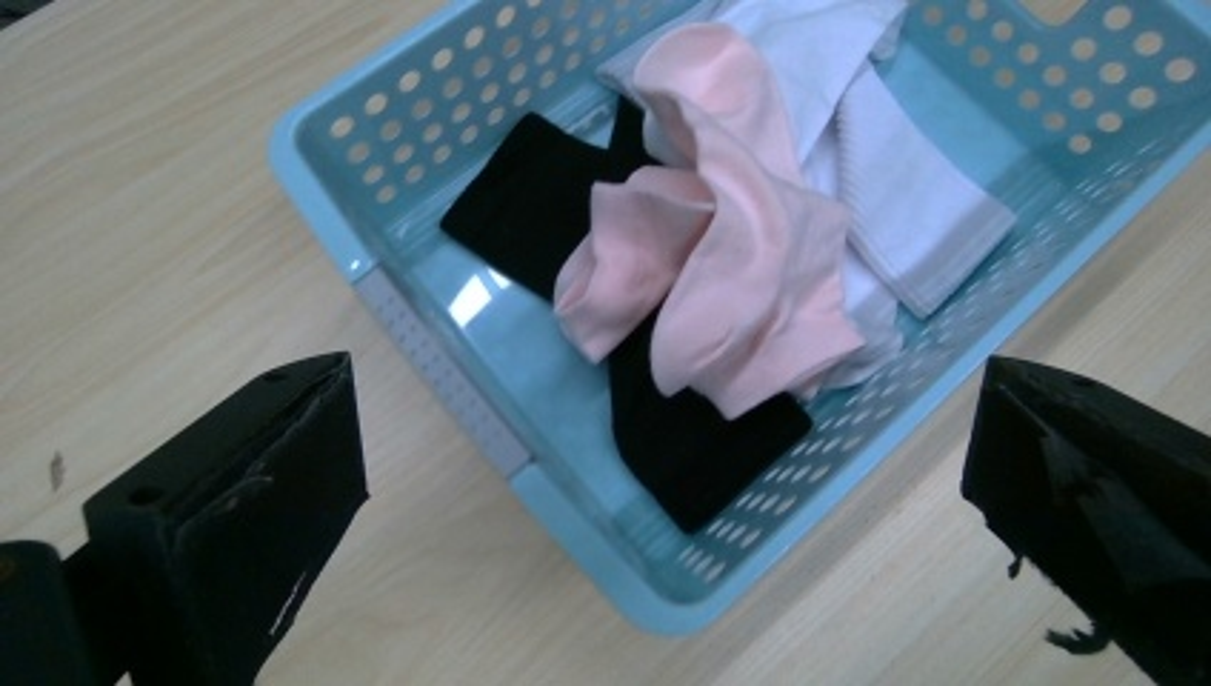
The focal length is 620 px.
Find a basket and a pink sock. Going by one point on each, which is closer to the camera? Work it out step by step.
Basket: pixel (1058, 98), depth ≈ 27.5 cm
Pink sock: pixel (755, 330), depth ≈ 22.4 cm
Depths: 22.4 < 27.5
Answer: pink sock
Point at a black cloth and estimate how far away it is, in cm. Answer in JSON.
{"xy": [695, 455], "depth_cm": 25.4}
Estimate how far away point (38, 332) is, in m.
0.274
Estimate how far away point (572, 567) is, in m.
0.253
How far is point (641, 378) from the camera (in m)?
0.257
